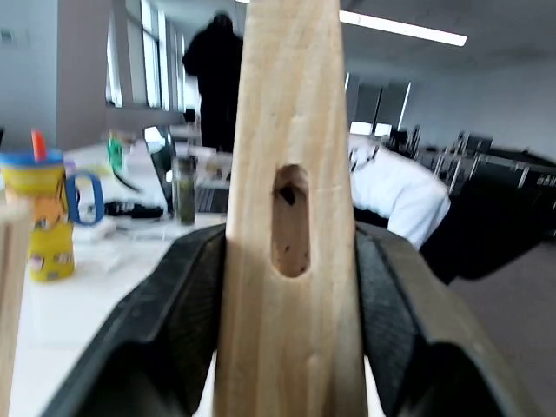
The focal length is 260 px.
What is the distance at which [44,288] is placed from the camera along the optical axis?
44.9 centimetres

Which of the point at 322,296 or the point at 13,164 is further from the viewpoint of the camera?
the point at 13,164

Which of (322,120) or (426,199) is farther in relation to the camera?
(426,199)

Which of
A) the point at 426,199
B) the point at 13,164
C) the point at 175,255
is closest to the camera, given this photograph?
the point at 175,255

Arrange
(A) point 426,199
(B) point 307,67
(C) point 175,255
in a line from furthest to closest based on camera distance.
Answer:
(A) point 426,199 → (B) point 307,67 → (C) point 175,255

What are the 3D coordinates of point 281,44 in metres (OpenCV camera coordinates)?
(-0.001, -0.059, 0.089)

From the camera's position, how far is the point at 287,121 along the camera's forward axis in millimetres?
83

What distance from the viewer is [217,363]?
6.9 cm

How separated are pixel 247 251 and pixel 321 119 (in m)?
0.048

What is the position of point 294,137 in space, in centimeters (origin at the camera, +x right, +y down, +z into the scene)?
(0.4, -2.6, 8.2)

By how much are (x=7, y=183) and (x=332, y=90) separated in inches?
21.76

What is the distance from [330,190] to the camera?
79 millimetres

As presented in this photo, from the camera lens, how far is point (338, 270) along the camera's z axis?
0.073 metres

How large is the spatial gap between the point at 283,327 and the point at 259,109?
2.57 inches

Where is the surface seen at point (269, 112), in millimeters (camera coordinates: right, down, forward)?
(-4, -34, 83)

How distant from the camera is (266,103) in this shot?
8.4 centimetres

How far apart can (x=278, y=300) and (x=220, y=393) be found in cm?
2.7

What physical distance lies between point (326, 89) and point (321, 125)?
13 mm

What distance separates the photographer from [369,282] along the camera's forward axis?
67 millimetres

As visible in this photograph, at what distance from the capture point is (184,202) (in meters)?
0.727

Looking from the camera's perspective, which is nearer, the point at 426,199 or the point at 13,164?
the point at 13,164

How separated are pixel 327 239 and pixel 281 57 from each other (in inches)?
2.45

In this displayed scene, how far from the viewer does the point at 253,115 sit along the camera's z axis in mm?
83
